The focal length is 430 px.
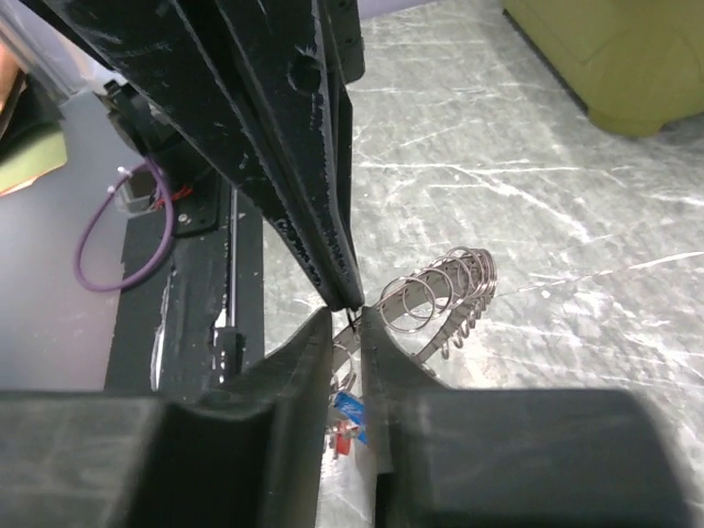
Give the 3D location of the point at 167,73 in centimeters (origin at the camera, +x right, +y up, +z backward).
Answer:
(-4.2, 4.1, -9.3)

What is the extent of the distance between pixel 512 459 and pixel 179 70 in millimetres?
97

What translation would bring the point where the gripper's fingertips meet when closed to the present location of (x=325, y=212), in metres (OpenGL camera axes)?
(-0.005, 0.032, 0.025)

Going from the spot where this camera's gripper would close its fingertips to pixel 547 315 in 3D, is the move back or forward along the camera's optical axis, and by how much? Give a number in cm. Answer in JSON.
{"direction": "forward", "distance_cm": 21.5}

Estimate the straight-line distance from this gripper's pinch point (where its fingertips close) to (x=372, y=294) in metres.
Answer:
0.258

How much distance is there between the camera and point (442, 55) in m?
0.581

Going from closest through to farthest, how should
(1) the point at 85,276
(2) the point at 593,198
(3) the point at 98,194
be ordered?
(2) the point at 593,198 < (1) the point at 85,276 < (3) the point at 98,194

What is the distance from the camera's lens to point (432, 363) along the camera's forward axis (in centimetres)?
36.0

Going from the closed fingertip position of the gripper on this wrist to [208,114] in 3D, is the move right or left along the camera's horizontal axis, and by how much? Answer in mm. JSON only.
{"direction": "left", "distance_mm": 31}

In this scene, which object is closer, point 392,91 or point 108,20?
point 108,20

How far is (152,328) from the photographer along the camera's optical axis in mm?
425

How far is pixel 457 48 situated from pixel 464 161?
0.691 feet

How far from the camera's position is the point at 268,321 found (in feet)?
1.347

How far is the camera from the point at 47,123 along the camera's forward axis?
0.656 metres

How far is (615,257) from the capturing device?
38.0 centimetres

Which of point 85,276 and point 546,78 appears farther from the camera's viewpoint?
point 546,78

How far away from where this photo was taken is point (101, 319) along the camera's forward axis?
0.443 metres

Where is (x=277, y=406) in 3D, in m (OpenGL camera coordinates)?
(-0.013, -0.022, -0.066)

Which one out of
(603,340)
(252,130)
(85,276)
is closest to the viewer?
(252,130)

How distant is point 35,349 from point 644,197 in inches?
24.49

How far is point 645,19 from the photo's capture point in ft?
1.130

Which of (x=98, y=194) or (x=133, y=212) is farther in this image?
(x=98, y=194)

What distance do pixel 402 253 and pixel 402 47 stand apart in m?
0.348

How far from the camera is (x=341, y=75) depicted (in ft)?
0.481

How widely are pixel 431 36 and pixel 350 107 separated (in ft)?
1.728

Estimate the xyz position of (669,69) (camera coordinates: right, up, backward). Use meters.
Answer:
(0.269, 0.167, -0.371)

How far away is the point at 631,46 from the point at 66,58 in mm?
771
